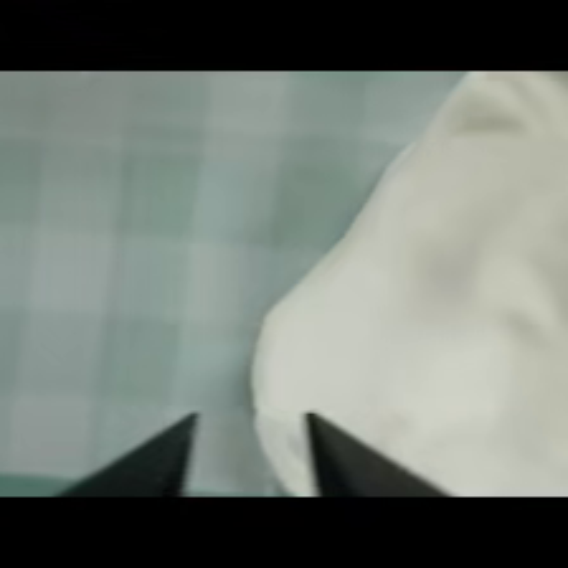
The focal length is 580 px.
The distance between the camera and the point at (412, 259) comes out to twenty-nine centimetres.
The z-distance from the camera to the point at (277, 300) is thirty centimetres.
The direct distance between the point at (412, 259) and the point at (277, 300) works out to seven centimetres.
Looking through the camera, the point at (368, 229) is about twenty-nine centimetres away.
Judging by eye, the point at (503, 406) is twenty-nine centimetres from the camera.
